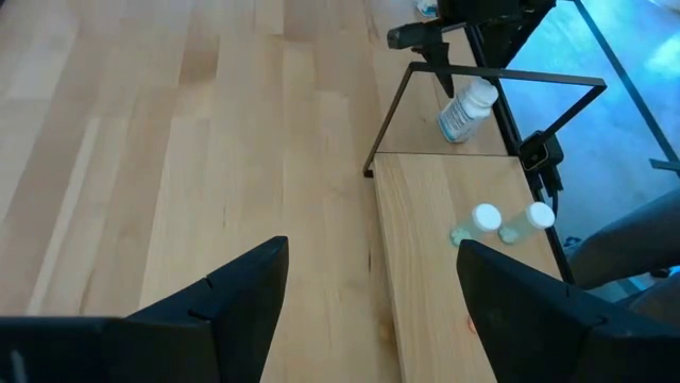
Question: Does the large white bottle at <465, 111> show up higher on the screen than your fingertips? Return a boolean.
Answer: True.

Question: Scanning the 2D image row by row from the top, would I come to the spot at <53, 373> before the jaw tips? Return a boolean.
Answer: False.

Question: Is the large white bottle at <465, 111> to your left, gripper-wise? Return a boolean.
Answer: false

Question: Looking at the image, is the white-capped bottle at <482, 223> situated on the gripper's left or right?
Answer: The white-capped bottle at <482, 223>? right.

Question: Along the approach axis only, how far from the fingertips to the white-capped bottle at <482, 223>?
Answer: About 0.196 meters, forward only.

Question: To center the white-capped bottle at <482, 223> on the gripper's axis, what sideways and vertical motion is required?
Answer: Go 0.120 meters to the right and 0.080 meters down.

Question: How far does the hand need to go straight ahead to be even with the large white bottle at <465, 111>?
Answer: Estimated 0.364 meters.

